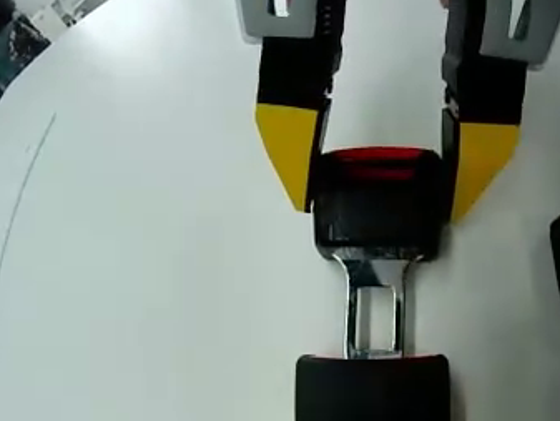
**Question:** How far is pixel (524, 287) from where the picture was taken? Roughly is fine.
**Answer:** 4 inches

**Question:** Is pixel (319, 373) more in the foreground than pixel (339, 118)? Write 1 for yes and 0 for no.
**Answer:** 1

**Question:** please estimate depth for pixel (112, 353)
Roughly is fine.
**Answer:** 7 inches

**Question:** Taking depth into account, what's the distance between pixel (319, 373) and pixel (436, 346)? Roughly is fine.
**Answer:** 2 inches

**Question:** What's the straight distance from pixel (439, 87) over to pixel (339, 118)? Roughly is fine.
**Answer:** 2 inches

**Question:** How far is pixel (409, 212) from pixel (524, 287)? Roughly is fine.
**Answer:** 2 inches

